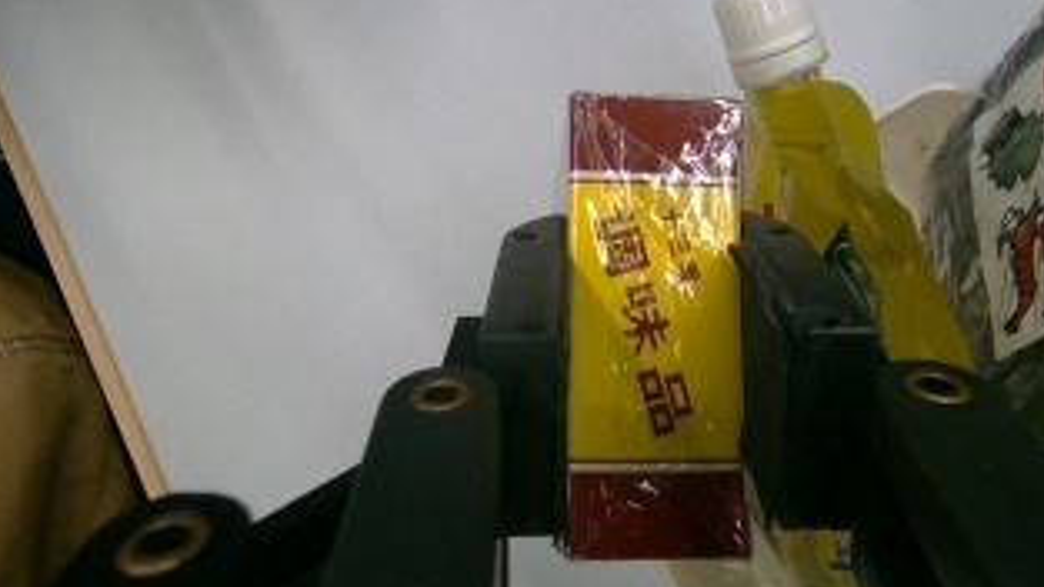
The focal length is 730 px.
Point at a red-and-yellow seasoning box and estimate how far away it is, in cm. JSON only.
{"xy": [652, 201], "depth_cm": 9.6}
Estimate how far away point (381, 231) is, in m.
0.34
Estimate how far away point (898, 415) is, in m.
0.07
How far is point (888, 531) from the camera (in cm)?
6.9
